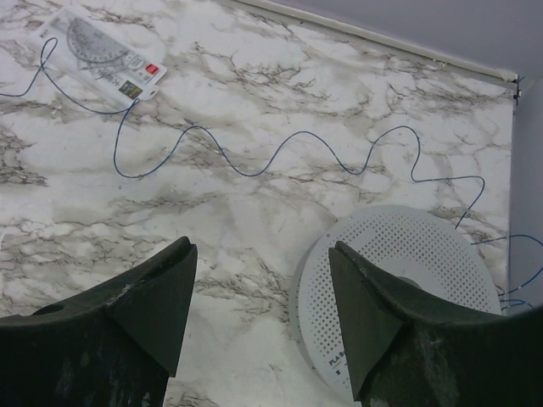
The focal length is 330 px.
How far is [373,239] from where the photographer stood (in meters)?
0.329

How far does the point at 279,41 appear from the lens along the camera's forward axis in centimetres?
47.1

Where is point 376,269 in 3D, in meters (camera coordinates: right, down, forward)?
(0.032, 0.020, 0.104)

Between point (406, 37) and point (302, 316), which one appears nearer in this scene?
point (302, 316)

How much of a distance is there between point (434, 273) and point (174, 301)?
0.284 meters

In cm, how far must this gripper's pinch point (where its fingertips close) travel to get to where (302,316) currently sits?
17.5

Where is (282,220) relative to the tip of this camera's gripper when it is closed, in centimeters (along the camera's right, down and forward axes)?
(1.5, -0.2, 24.6)

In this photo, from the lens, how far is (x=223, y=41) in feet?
1.513

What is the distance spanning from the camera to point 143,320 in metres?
0.093

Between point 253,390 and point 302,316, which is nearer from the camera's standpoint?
point 302,316

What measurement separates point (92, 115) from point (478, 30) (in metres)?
0.529

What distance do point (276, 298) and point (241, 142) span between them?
0.634 ft

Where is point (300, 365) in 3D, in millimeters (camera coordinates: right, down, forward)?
(28, 170, 351)

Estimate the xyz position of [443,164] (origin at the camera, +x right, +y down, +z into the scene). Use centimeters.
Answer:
(22.5, -5.5, 43.9)

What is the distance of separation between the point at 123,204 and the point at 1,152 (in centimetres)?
15.8

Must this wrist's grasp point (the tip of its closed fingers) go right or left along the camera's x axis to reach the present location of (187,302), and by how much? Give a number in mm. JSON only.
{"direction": "left", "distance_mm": 30}

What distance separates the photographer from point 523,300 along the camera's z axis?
0.398 meters

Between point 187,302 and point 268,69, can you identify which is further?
point 268,69

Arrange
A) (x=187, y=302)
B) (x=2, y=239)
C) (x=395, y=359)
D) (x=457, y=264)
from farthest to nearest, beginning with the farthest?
(x=2, y=239), (x=457, y=264), (x=187, y=302), (x=395, y=359)

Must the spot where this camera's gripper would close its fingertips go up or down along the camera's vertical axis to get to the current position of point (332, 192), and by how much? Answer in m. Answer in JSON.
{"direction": "up", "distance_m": 0.036}

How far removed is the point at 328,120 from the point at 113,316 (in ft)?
1.330

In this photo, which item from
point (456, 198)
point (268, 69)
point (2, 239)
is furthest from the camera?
point (268, 69)

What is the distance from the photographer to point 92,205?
37.7 cm

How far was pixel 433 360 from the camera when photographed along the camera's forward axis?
5.3cm

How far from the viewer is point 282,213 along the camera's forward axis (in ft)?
1.304

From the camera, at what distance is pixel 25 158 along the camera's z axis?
1.261ft

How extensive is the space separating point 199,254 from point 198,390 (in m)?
0.138
